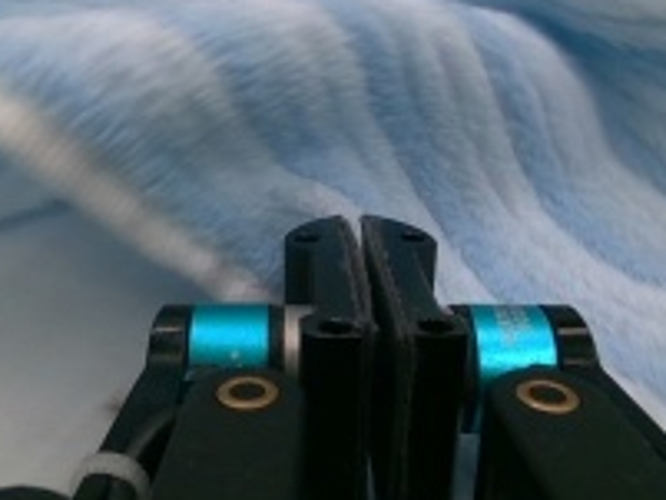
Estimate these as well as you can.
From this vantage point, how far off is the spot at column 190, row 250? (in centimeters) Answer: About 10.4 centimeters from the camera.
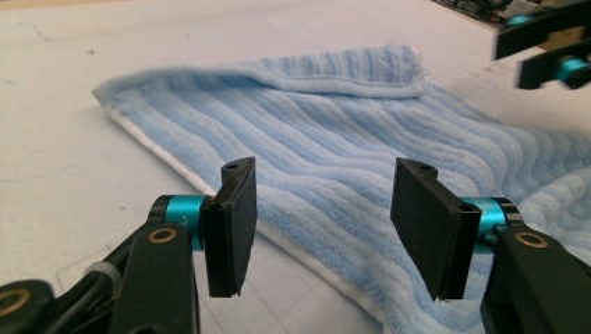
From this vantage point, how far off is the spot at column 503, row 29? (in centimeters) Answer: About 23.2 centimeters from the camera.
